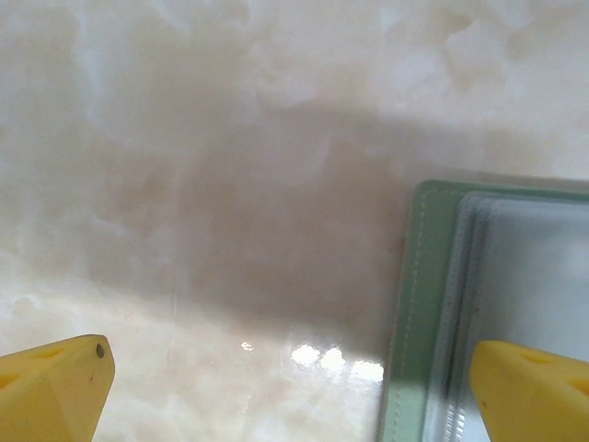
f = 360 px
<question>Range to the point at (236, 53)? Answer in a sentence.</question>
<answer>The estimated depth of the point at (236, 53) from the camera is 122 millimeters.</answer>
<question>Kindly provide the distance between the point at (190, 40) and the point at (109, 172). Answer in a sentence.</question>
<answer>The direct distance between the point at (190, 40) and the point at (109, 172) works out to 56 millimeters.</answer>
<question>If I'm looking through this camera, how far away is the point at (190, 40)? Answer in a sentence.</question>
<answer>In camera coordinates, the point at (190, 40) has a depth of 124 millimeters.</answer>
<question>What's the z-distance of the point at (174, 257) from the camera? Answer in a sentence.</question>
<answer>The camera sees the point at (174, 257) at a depth of 132 millimeters.</answer>
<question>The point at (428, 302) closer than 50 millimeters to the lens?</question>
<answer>No</answer>
